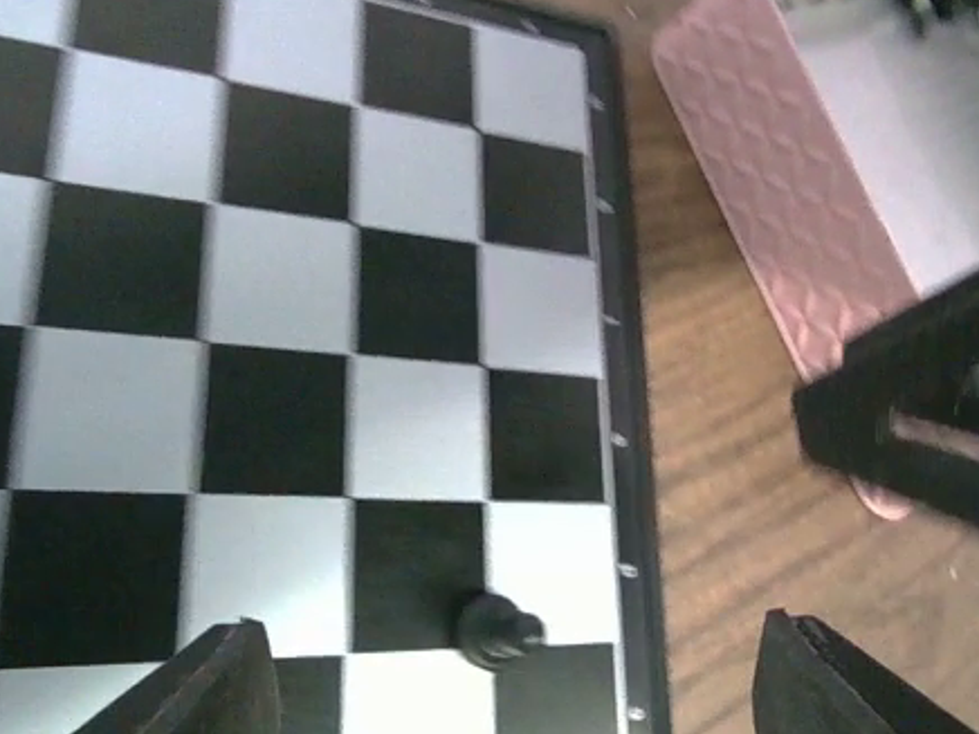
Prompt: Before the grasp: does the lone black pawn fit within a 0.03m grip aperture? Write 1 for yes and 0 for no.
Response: 1

